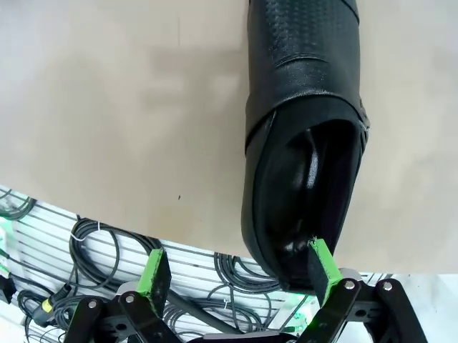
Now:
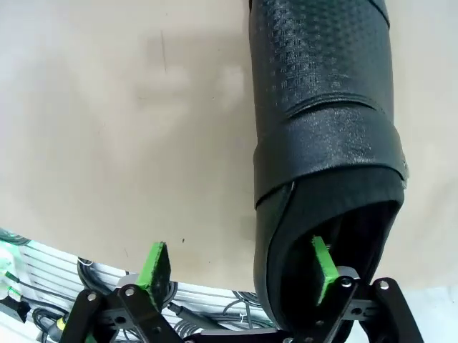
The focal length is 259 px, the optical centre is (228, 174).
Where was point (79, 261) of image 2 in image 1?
[71, 236]
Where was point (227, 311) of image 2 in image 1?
[211, 296]
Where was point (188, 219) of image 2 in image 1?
[184, 176]
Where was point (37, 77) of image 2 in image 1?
[64, 45]
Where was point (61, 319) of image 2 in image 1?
[46, 301]
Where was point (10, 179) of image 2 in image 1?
[23, 137]
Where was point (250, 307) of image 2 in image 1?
[234, 293]
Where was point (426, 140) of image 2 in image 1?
[396, 121]
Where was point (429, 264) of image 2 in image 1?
[406, 245]
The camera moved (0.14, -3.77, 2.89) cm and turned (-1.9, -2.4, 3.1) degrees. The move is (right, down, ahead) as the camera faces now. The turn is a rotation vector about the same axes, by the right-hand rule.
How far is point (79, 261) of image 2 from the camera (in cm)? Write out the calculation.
Match in image 1: (71, 236)
Lens distortion: too large to triangulate
Depth ≈ 36.6 cm
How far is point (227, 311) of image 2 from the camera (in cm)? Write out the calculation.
Match in image 1: (211, 296)
Lens distortion: too large to triangulate
Depth ≈ 44.7 cm
